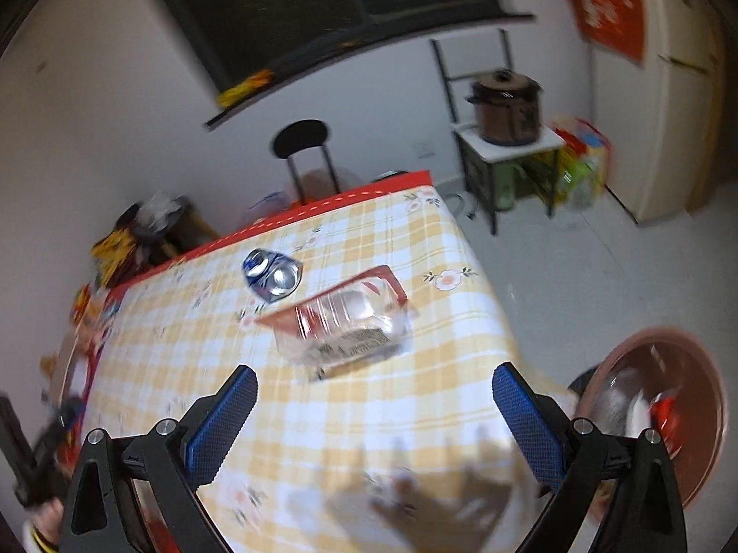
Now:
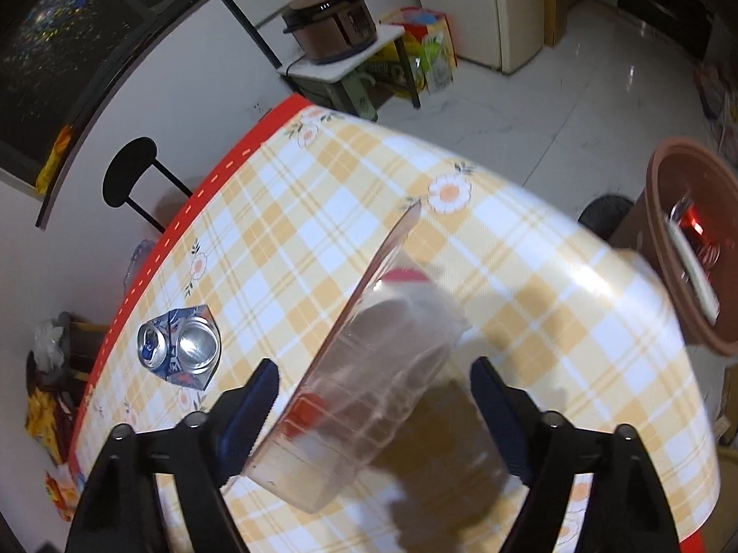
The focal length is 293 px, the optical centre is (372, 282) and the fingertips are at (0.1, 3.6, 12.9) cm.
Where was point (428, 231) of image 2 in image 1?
[426, 293]
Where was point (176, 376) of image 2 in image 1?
[257, 287]
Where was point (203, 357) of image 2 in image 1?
[282, 287]
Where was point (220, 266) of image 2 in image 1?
[324, 249]
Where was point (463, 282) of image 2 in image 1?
[422, 326]
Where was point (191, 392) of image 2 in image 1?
[260, 300]
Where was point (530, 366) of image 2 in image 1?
[423, 385]
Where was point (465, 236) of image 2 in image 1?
[438, 305]
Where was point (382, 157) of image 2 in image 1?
[435, 243]
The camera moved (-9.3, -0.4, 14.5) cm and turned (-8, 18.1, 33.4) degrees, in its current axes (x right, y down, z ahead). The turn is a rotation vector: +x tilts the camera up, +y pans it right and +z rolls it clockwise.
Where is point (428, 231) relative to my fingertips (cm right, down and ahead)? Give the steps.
Same point in image 1: (426, 293)
Lens distortion: small
Without the rotation = (426, 293) rotated by (8, -18.1, -33.4) degrees = (323, 249)
Parallax in x = 323 − 428 = -105 px
Pixels from centre = 323 − 372 = -49 px
Depth = (focal length × move right − pixels from centre × move ahead) ÷ parallax = (293 × (-9.3) − (-49) × 14.5) ÷ (-105) = (-2724.9 − (-710.5)) ÷ (-105) = -2014.4 ÷ (-105) = 19.2 cm
Right of the camera ≈ 3.8 cm
Down from the camera ≈ -3.4 cm
From the fingertips = (right, down, depth) − fingertips = (3.8, -3.4, 19.2) − (0.1, 3.6, 12.9) = (3.7, -7.0, 6.3) cm
If I closed now, would that point be between the fingertips? no
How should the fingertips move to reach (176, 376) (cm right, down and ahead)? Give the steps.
Same point in image 1: (257, 287)
Lens distortion: too large to triangulate
Depth ≈ 24.8 cm
Right of the camera ≈ -20.9 cm
Down from the camera ≈ 10.0 cm
From the fingertips = (right, down, depth) − fingertips = (-20.9, 10.0, 24.8) − (0.1, 3.6, 12.9) = (-21.0, 6.4, 11.9) cm
If I closed now, would that point be between the fingertips? no
